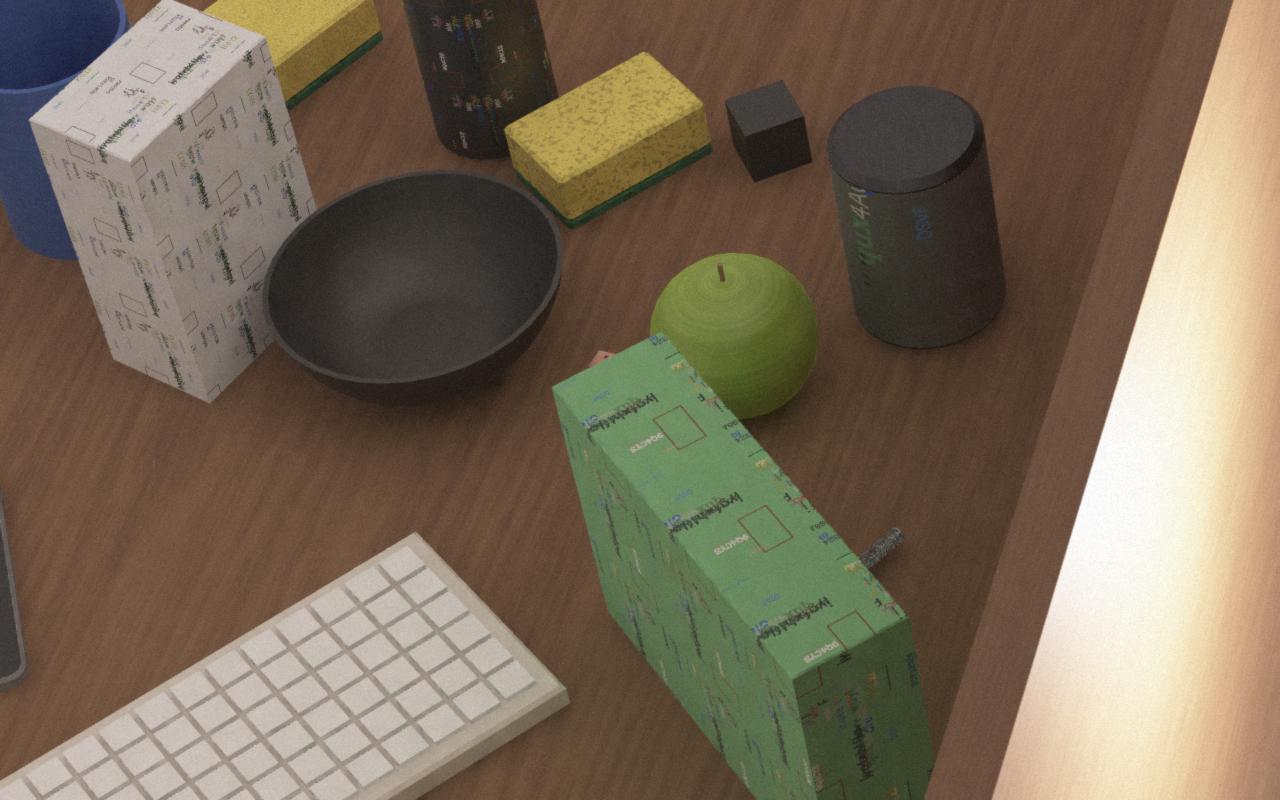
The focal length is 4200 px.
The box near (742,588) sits 1.72 m from the camera.
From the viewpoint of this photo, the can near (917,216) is 1.95 m away.
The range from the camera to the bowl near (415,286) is 2.09 m.
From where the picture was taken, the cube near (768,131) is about 2.10 m away.
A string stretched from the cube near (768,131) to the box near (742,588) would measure 0.43 m.
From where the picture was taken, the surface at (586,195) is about 2.10 m away.
